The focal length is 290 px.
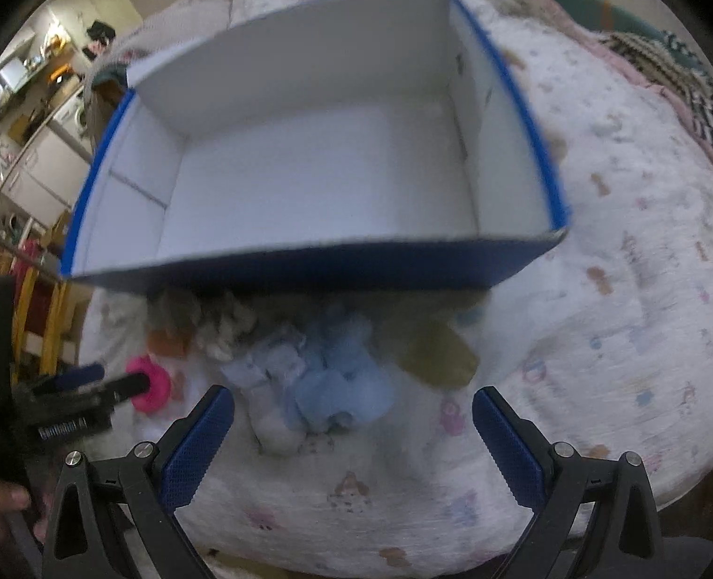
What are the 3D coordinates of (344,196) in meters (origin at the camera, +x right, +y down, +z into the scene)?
(-0.010, -0.078, 0.233)

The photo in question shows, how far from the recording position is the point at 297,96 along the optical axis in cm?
26.1

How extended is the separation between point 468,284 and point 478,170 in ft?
0.29

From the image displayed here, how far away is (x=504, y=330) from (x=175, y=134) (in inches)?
16.26

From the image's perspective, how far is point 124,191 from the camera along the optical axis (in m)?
0.21

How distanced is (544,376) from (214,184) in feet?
1.14

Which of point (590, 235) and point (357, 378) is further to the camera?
point (590, 235)

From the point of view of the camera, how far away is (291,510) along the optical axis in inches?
6.05

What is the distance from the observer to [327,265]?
12.8 cm

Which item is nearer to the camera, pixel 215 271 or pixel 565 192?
pixel 215 271

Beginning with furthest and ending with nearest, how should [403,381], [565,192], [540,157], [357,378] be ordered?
[565,192] > [403,381] > [357,378] > [540,157]

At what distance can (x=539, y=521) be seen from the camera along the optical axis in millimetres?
38

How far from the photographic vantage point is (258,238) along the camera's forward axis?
240 mm

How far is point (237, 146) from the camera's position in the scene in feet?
0.90

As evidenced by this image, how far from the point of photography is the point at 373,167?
0.23 meters

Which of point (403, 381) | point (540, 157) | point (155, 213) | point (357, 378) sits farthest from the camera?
point (155, 213)

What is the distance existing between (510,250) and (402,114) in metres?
0.21

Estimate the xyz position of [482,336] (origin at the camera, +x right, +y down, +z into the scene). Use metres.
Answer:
(0.087, 0.032, 0.183)

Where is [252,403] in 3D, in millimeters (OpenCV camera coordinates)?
(-63, 68, 157)

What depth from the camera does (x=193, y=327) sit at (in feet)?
0.70

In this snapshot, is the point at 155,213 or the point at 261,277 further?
the point at 155,213

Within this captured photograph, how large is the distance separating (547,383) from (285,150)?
0.991 ft

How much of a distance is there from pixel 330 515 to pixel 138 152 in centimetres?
38.1
